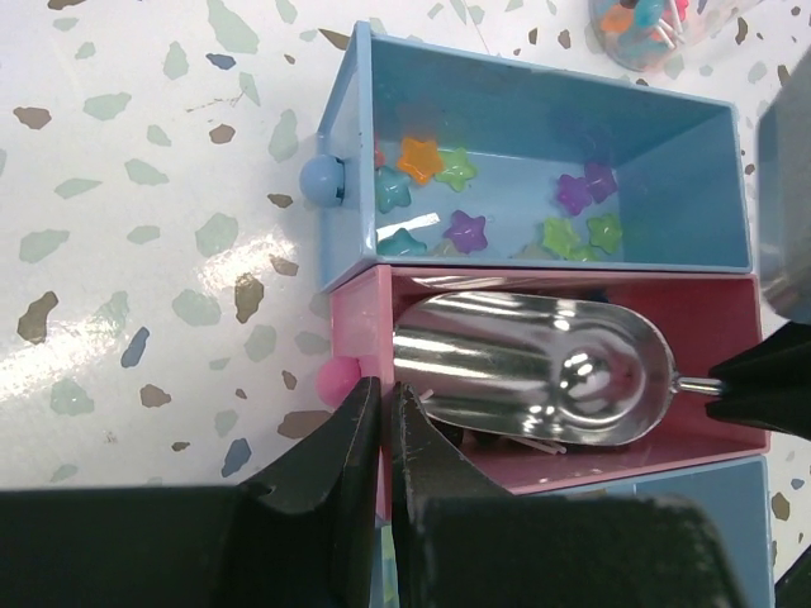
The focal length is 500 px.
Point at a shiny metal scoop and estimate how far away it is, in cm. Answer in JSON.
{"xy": [508, 364], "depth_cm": 19.1}
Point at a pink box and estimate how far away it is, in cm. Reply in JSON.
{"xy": [705, 313], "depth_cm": 22.4}
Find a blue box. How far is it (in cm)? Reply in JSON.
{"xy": [530, 123], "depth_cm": 21.9}
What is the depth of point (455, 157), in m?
0.238
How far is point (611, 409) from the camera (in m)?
0.195
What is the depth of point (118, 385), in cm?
18.6
